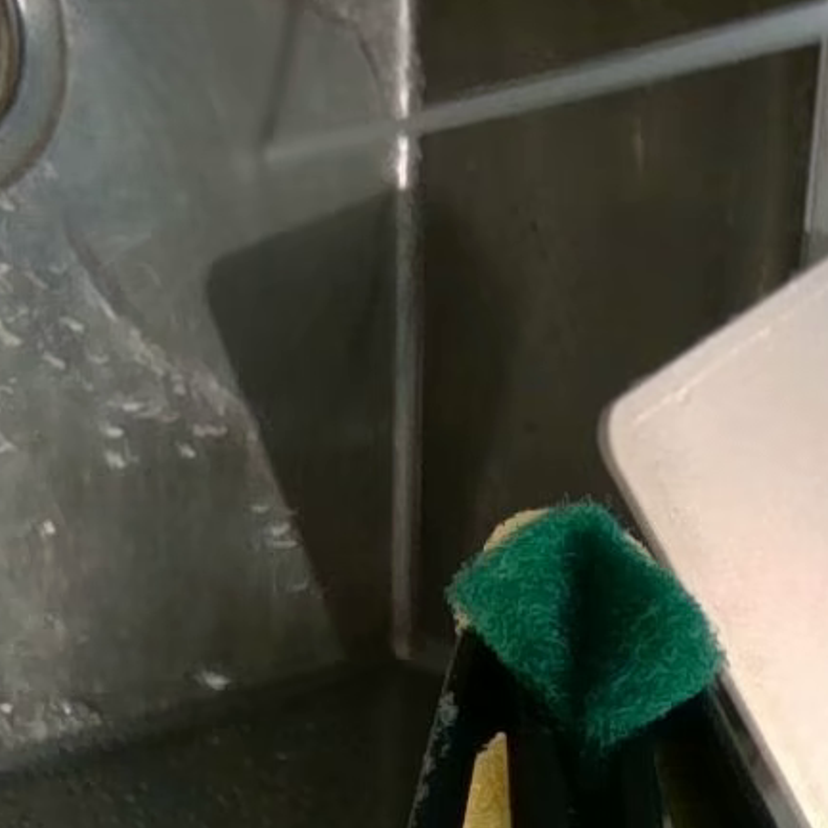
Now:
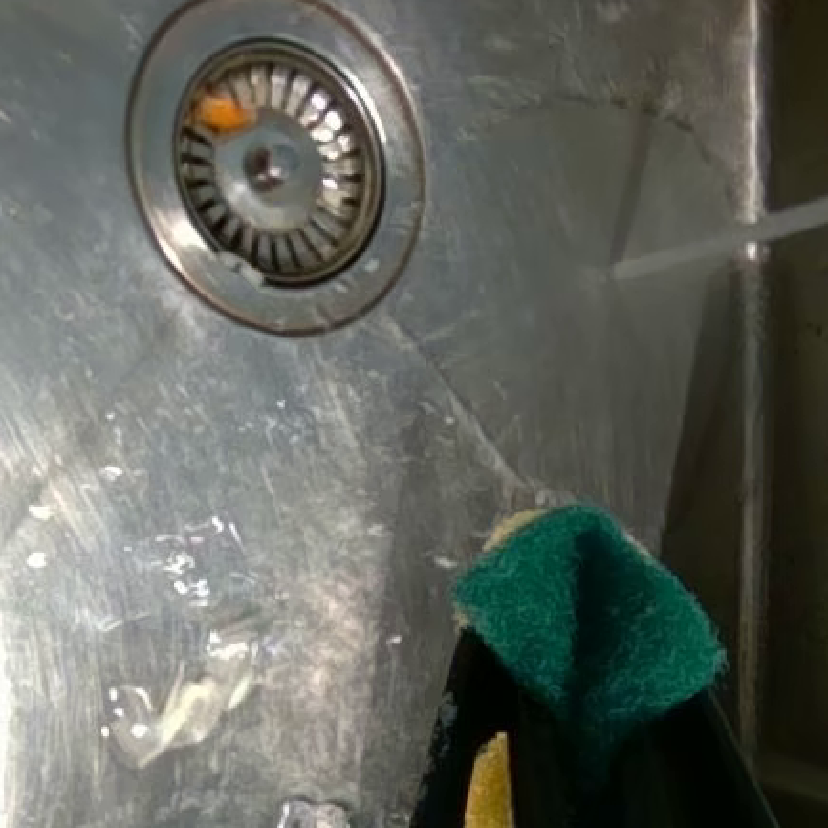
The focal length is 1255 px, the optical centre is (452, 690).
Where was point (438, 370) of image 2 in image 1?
[86, 251]
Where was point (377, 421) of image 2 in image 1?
[22, 302]
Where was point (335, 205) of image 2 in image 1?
out of view
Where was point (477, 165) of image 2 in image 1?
[122, 35]
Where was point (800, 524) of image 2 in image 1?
[451, 420]
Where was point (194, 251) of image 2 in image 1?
out of view
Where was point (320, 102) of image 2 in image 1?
out of view
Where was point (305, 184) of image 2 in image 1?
out of view
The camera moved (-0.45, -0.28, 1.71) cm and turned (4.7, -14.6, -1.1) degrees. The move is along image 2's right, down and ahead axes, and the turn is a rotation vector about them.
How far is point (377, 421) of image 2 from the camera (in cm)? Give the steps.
In image 1: (22, 302)
Lens distortion: small
Corrected for the turn = (22, 302) rotated by (-4.7, 14.6, 1.1) degrees = (369, 424)
Disparity in x = 369 - 377 = -8 px, too small to triangulate
Estimated depth ≈ 48.0 cm
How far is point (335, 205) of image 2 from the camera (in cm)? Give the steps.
In image 1: out of view, so can't triangulate
Estimated depth ≈ 46.0 cm
